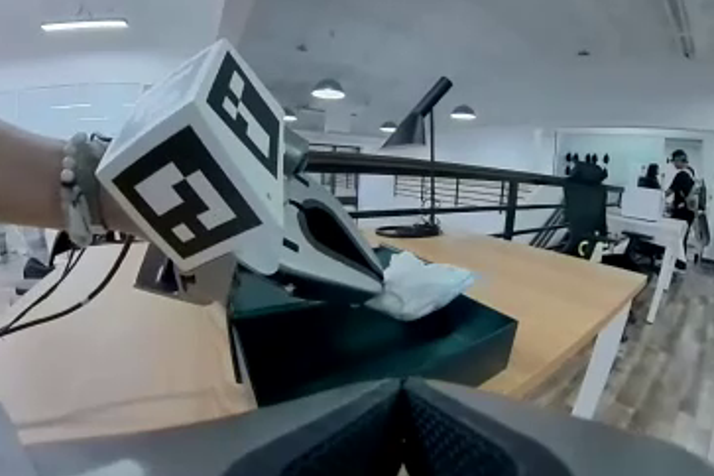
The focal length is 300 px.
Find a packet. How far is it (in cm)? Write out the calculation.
Pixel: (423, 288)
Edges: (411, 319), (429, 263)
Size in pixels = sqrt((429 - 411)^2 + (319 - 263)^2) = 59 px
Physical size ≈ 5.0 cm
Distance from the camera = focal length * physical size / size in pixels = 300 * 5.0 / 59 = 25.4 cm
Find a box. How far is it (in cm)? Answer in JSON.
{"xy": [364, 343], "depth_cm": 32.8}
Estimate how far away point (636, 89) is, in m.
4.20
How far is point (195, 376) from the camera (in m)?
0.25
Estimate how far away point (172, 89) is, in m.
0.11
